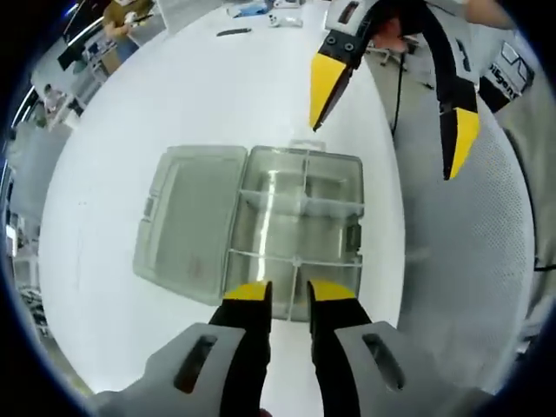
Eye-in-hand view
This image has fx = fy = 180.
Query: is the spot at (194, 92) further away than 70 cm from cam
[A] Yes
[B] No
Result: B
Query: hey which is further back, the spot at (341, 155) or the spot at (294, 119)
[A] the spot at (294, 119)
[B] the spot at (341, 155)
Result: A
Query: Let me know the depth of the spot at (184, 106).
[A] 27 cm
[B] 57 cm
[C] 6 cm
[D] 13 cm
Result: A
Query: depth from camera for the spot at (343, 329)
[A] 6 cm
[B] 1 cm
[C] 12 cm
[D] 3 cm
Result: A
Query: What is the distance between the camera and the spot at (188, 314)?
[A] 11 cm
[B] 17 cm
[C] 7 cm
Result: B
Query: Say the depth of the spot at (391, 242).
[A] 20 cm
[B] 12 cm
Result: A
